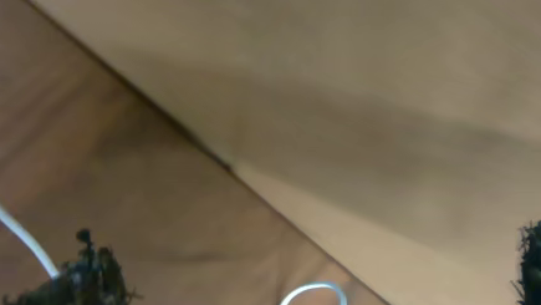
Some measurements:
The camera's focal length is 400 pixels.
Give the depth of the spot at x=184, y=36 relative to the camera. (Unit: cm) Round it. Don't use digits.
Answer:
twenty-one centimetres
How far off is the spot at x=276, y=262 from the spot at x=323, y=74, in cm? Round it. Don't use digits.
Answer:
sixteen centimetres
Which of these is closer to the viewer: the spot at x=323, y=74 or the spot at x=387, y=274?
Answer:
the spot at x=323, y=74
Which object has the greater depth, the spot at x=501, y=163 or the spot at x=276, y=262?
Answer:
the spot at x=276, y=262
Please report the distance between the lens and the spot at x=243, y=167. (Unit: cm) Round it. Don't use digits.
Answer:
twenty-eight centimetres
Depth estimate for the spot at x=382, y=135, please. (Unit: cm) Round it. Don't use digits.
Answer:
sixteen centimetres
